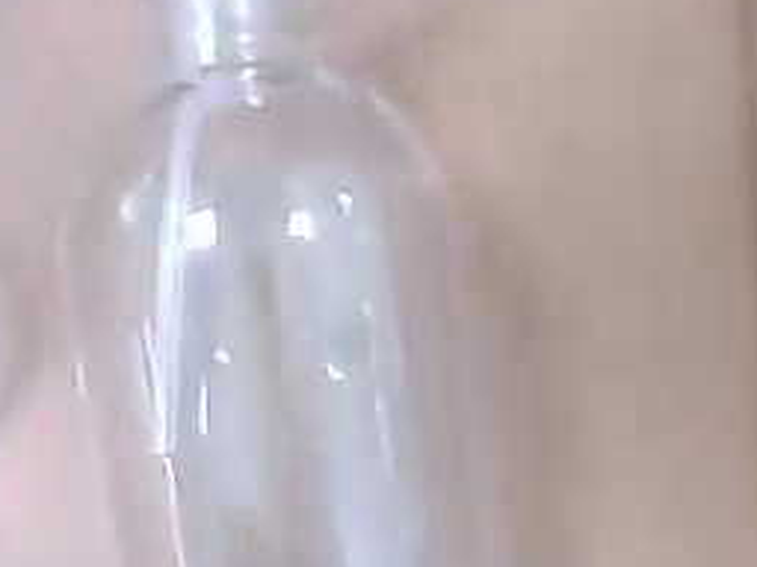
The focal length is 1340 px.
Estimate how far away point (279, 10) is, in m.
0.165
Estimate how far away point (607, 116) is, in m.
0.161
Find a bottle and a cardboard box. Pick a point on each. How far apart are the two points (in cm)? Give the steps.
Bottle: at (264, 284), depth ≈ 16.4 cm
Cardboard box: at (678, 25), depth ≈ 15.8 cm
Gap in the image plane ≈ 5.7 cm
Depth gap = 16.4 - 15.8 = 0.6 cm
Straight-line distance = √(gap in the image plane² + depth gap²) = √(5.7² + 0.6²) = 5.7 cm
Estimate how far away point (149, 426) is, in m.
0.170
